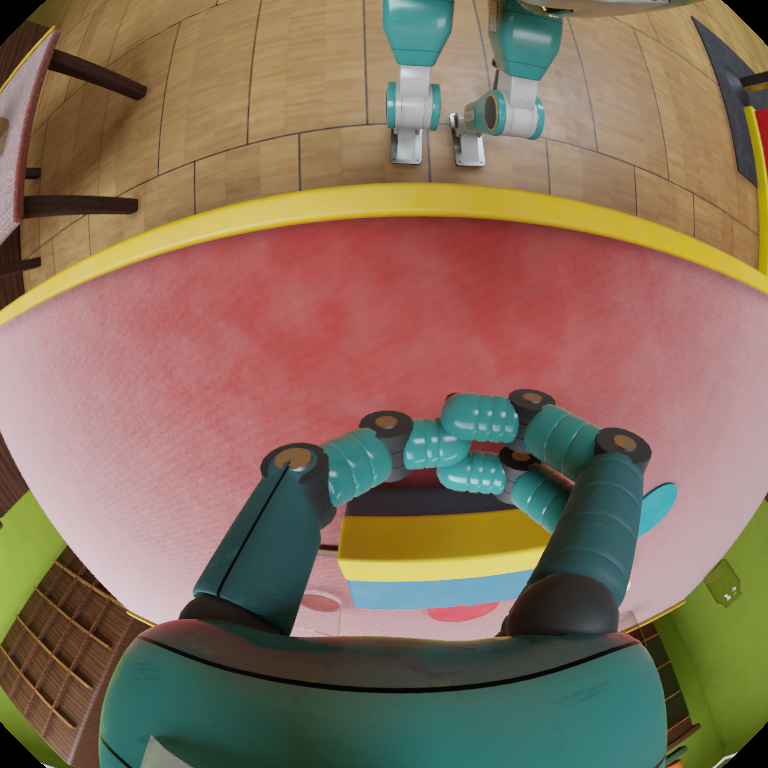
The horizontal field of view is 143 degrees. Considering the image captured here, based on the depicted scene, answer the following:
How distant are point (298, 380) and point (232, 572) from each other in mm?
220

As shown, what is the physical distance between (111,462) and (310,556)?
0.477 m

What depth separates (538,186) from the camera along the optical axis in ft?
2.620

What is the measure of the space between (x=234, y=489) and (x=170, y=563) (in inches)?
13.49

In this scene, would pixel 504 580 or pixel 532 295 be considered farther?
pixel 504 580

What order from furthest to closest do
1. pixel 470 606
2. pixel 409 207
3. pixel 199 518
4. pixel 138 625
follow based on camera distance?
1. pixel 138 625
2. pixel 470 606
3. pixel 199 518
4. pixel 409 207

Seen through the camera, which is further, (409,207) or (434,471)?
(434,471)

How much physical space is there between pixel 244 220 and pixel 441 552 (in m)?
0.275

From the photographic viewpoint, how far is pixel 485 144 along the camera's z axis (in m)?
0.755

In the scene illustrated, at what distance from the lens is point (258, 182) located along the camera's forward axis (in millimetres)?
828

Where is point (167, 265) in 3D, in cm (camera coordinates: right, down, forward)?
(-19.7, -10.8, 21.7)

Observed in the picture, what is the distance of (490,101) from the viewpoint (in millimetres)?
392

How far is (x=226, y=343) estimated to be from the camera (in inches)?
9.70

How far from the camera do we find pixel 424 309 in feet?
0.757

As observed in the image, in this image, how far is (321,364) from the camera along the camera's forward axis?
0.252 m

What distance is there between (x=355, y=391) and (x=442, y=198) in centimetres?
16.7

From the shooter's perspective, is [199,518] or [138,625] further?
[138,625]

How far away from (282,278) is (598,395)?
0.308 metres

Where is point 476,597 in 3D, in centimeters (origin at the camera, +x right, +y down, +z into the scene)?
(9.9, 22.9, 26.5)

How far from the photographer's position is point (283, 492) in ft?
0.226

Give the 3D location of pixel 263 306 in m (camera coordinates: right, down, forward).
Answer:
(-0.098, -0.063, 0.233)

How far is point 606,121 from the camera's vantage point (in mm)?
641

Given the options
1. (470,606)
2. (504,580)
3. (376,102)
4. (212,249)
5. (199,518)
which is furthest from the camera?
(376,102)
